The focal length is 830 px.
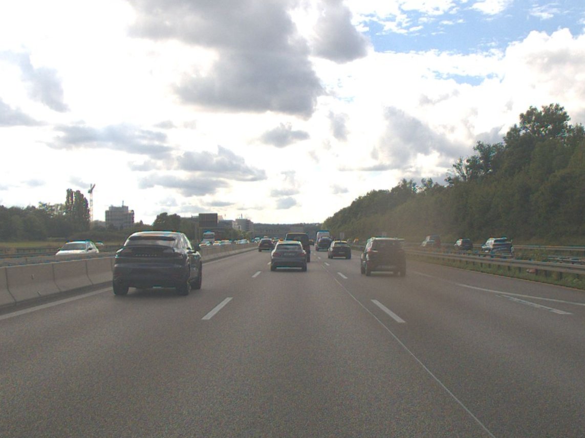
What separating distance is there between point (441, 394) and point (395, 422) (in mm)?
1467

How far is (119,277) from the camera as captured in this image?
19.9 meters

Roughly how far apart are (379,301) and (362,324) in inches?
211

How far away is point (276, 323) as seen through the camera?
15.1 m

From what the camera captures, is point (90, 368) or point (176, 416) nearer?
point (176, 416)

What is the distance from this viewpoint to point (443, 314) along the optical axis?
56.3 feet

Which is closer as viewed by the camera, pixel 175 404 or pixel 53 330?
pixel 175 404

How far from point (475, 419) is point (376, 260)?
2772 centimetres

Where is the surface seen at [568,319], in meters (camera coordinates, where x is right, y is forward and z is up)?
(5.47, 16.18, -1.91)

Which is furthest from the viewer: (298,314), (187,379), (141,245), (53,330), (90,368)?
(141,245)

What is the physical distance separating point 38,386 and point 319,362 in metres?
3.40

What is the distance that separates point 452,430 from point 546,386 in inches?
93.8

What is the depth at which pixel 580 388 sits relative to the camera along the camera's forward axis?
8.58 metres

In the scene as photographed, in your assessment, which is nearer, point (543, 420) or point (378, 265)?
point (543, 420)

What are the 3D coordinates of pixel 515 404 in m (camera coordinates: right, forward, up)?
(2.09, 7.65, -1.66)

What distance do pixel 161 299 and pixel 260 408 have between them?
44.6 feet

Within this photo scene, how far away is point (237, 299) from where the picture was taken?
2076 cm

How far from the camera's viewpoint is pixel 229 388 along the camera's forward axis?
27.6 ft

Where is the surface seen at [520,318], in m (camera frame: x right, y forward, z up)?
(4.54, 16.31, -1.90)

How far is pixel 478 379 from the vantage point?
9083 mm

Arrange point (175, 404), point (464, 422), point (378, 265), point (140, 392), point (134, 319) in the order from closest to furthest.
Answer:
point (464, 422)
point (175, 404)
point (140, 392)
point (134, 319)
point (378, 265)

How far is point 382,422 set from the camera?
683 cm

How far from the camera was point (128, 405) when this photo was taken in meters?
7.57
